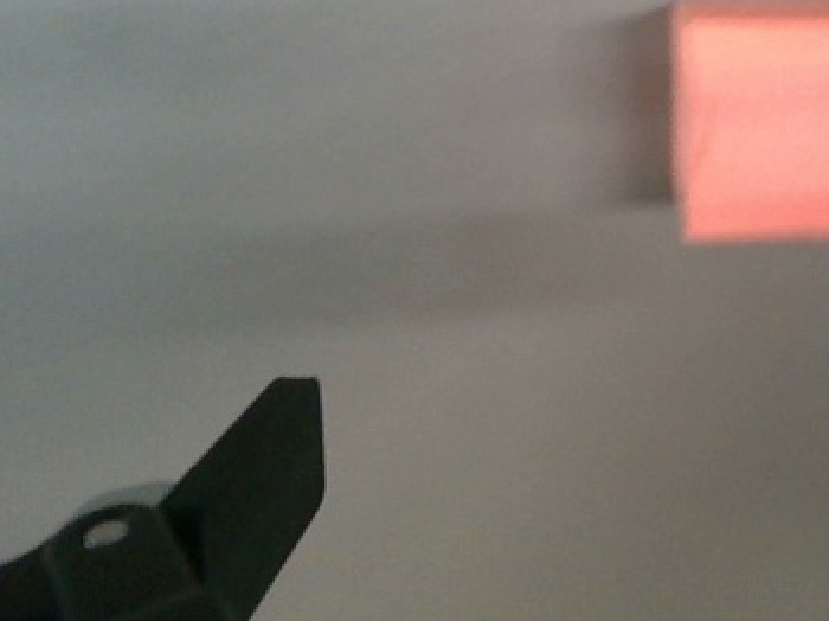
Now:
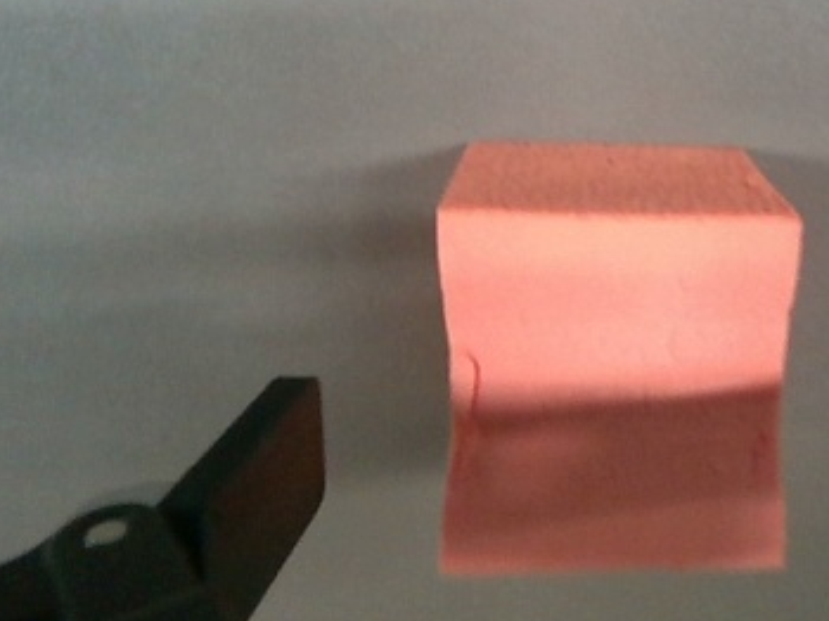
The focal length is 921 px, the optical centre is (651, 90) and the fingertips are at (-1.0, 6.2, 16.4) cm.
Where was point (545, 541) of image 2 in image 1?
[753, 214]
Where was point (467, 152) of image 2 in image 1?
[678, 4]
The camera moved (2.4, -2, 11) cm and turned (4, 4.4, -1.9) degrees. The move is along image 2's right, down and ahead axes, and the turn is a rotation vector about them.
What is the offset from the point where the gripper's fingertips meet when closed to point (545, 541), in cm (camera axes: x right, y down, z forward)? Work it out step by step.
In image 1: (753, 214)
Lens distortion: small
With the camera's turn undone = (753, 214) rotated by (-4, -4.4, 1.9) degrees = (677, 282)
Disparity in y = 282 - 541 = -259 px
Pixels from centre = 282 - 90 = 192 px
Depth = (focal length * move down - pixels from centre * move ahead) / disparity = (921 * (-2) - 192 * 11) / (-259) = (-1842 - 2112) / (-259) = -3954 / (-259) = 15.3 cm
Right of the camera = (x - centre x) * depth / focal length = (545 - 651) * 15.3 / 921 = -1.8 cm
Down from the camera = (y - centre y) * depth / focal length = (541 - 90) * 15.3 / 921 = 7.5 cm
Offset = (right, down, depth) - fingertips = (-1.8, 7.5, 15.3) - (-1.0, 6.2, 16.4) = (-0.8, 1.3, -1.1) cm
If I closed now, would that point be between the fingertips? maybe
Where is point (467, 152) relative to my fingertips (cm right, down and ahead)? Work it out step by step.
In image 1: (678, 4)
Lens distortion: small
With the camera's turn undone = (678, 4) rotated by (-4, -4.4, 1.9) degrees = (609, 68)
Disparity in x = 609 - 467 = 142 px
Pixels from centre = 609 - 651 = -42 px
Depth = (focal length * move right - pixels from centre * move ahead) / disparity = (921 * 2.4 - (-42) * 11) / 142 = (2210.4 - (-462)) / 142 = 2672.4 / 142 = 18.8 cm
Right of the camera = (x - centre x) * depth / focal length = (467 - 651) * 18.8 / 921 = -3.8 cm
Down from the camera = (y - centre y) * depth / focal length = (152 - 90) * 18.8 / 921 = 1.3 cm
Offset = (right, down, depth) - fingertips = (-3.8, 1.3, 18.8) - (-1.0, 6.2, 16.4) = (-2.8, -4.9, 2.4) cm
If I closed now, would that point be between the fingertips? no
